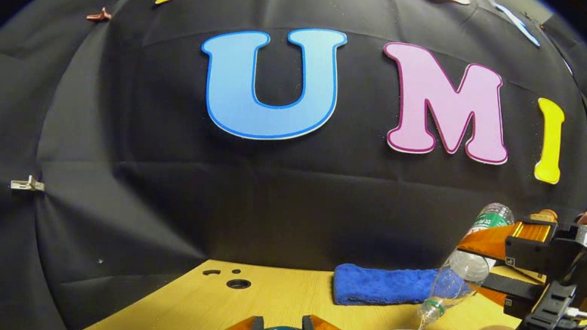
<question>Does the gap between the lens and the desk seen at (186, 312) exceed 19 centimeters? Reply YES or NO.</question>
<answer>YES</answer>
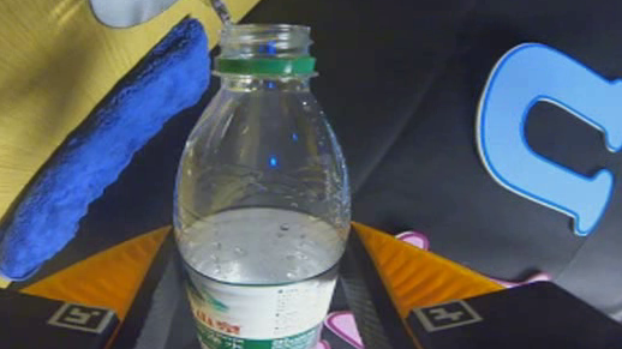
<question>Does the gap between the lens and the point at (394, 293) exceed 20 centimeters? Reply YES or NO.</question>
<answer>NO</answer>
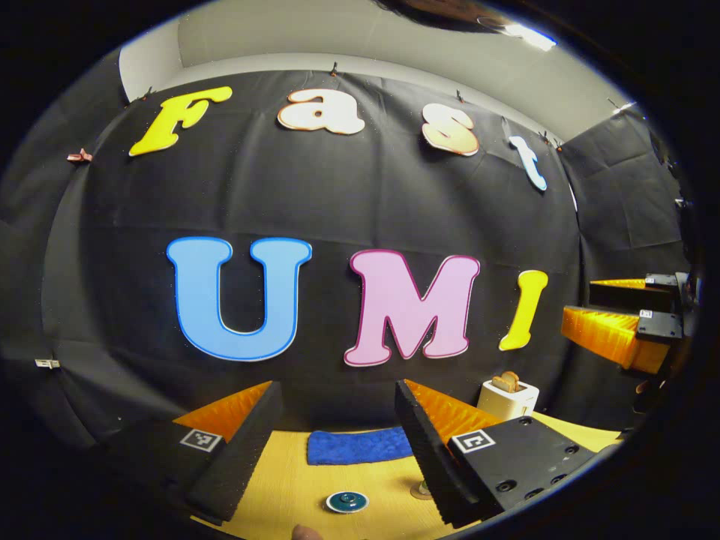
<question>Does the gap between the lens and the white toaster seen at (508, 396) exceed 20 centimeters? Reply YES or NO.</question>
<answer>YES</answer>
